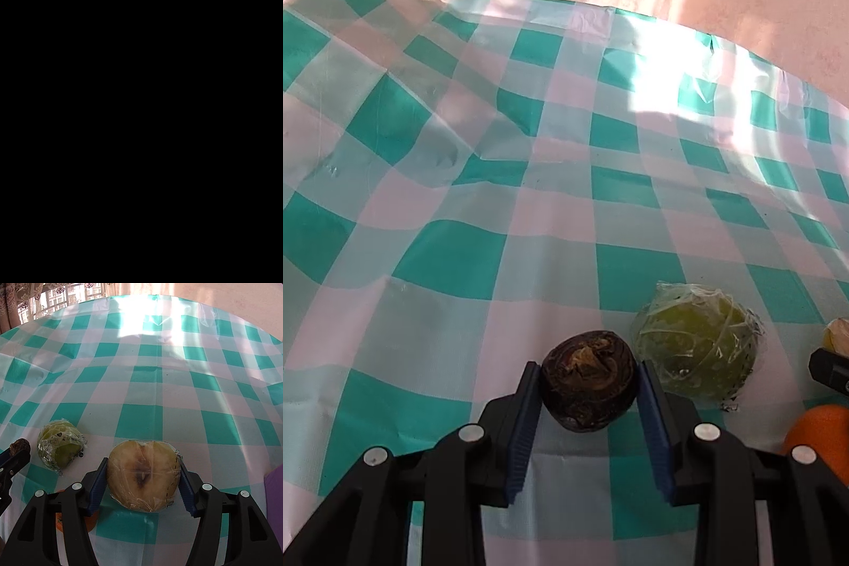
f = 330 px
What's the depth of the dark wrinkled fruit at 590,387 in this frame in cm? Reply in plain English.
Looking through the camera, the dark wrinkled fruit at 590,387 is about 10.6 cm away.
From where the camera is, is pixel 401,382 the more distant one compared to pixel 753,186?
No
Need the farther of pixel 824,207 and pixel 494,415 from the camera. Reply in plain English.
Between pixel 824,207 and pixel 494,415, the more distant from the lens is pixel 824,207.
need distance pixel 321,274 to pixel 410,209
Report lengths in cm. Reply in plain English.
The 3D distance between pixel 321,274 and pixel 410,209 comes to 7.9 cm.
Pixel 702,38 and pixel 410,209: which of them is farther from the lens? Reply in plain English.
Out of pixel 702,38 and pixel 410,209, the one further from the camera is pixel 702,38.
What's the camera's distance to pixel 321,274 in cm? Reply in plain English.
Looking through the camera, pixel 321,274 is about 16.0 cm away.
